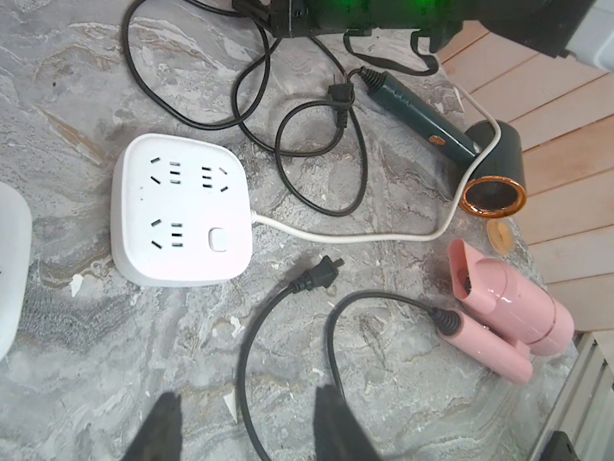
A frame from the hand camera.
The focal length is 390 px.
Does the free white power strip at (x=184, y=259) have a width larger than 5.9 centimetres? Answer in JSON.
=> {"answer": true}
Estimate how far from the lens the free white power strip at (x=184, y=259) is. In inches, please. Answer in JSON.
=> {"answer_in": 10.1}
